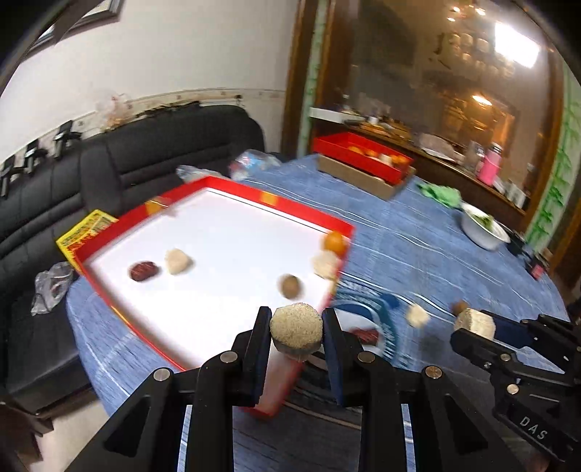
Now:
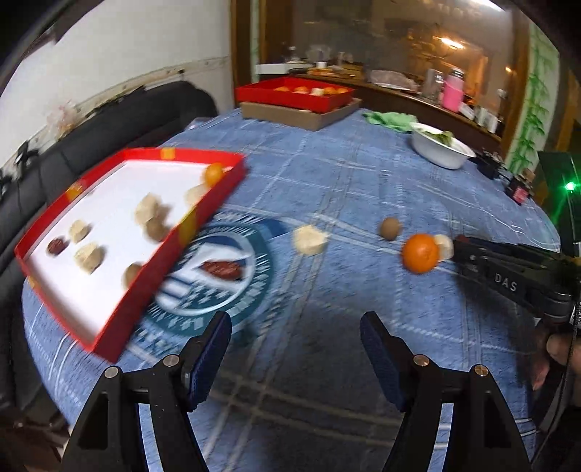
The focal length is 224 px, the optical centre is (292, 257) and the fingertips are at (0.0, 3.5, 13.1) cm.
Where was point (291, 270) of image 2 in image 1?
[408, 339]
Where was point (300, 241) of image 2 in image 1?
[413, 318]
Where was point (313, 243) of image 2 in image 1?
[421, 319]
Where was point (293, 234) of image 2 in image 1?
[406, 310]
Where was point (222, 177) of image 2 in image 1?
[343, 247]
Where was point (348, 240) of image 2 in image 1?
[438, 317]
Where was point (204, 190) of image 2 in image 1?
[334, 259]
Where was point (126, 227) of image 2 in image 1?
[246, 274]
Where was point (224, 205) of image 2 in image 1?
[342, 272]
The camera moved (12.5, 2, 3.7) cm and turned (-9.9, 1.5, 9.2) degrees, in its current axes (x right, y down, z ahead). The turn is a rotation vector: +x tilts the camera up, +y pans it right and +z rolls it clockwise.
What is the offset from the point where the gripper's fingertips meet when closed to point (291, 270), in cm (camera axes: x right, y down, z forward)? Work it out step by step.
Match in image 1: (408, 339)
Lens distortion: too large to triangulate
Depth by eye ≈ 17.6 cm
Right of the camera = (x - centre x) * depth / focal length = (291 - 292) * 17.6 / 224 = -0.1 cm
Down from the camera = (y - centre y) * depth / focal length = (270 - 257) * 17.6 / 224 = 1.0 cm
From the fingertips = (right, down, depth) - fingertips = (-0.1, 1.0, 17.6) - (0.0, 3.5, 13.1) = (-0.1, -2.5, 4.5) cm
Between the fingers? no
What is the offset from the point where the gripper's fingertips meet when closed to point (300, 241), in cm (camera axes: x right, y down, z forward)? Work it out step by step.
Match in image 1: (413, 318)
Lens distortion: too large to triangulate
Depth by eye ≈ 18.0 cm
Right of the camera = (x - centre x) * depth / focal length = (300 - 292) * 18.0 / 224 = 0.6 cm
Down from the camera = (y - centre y) * depth / focal length = (241 - 257) * 18.0 / 224 = -1.3 cm
From the fingertips = (right, down, depth) - fingertips = (0.6, -1.3, 18.0) - (0.0, 3.5, 13.1) = (0.6, -4.8, 4.9) cm
Between the fingers? no
